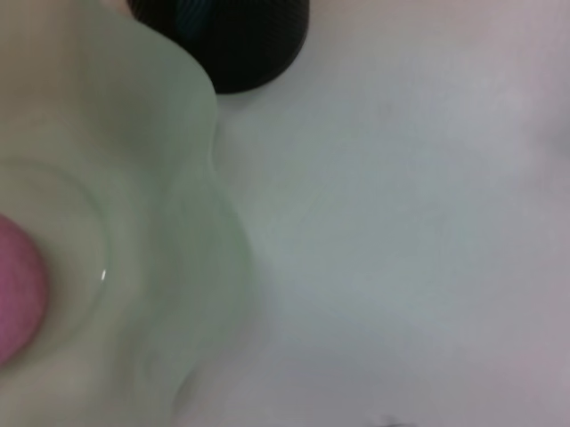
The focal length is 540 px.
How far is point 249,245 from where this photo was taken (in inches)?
9.09

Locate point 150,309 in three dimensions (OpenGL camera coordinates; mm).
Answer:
(-53, -39, -224)

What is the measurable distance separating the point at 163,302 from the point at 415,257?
0.350 feet

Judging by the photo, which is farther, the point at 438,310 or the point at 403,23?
the point at 403,23

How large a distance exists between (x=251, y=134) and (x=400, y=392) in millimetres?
127

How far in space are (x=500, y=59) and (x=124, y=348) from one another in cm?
21.0

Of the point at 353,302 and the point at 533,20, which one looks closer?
the point at 353,302

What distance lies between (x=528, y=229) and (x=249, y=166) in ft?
0.401

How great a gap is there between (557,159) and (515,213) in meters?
0.032

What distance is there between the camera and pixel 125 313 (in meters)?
0.226

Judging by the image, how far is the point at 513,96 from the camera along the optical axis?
247mm

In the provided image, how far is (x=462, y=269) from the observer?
228mm

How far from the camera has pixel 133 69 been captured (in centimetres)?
20.4

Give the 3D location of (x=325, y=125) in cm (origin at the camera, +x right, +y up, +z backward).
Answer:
(2.1, 4.1, -24.6)

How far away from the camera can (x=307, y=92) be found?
25.1 cm

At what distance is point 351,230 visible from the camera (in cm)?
23.4

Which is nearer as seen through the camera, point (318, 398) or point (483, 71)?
point (318, 398)

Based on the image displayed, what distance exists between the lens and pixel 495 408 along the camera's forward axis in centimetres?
21.3

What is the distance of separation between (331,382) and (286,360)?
2.0cm

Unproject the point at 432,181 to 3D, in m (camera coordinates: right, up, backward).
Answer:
(0.067, 0.015, -0.238)

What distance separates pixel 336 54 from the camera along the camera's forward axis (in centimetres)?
25.6
